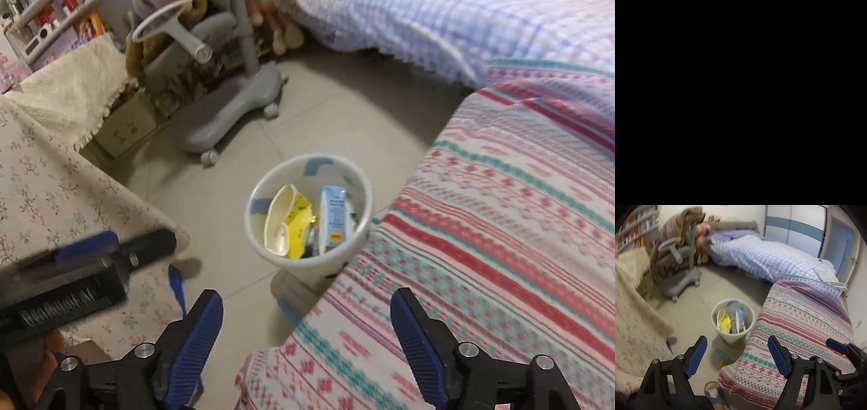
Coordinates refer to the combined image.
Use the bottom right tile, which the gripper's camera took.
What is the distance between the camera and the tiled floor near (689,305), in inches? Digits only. 33.4
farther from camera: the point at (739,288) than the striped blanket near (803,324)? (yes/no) Yes
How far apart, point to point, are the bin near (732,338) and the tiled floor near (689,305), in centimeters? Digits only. 66.5
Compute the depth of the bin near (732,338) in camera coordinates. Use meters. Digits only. 0.380
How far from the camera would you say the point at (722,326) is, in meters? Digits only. 0.440
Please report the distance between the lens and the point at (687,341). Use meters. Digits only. 0.628
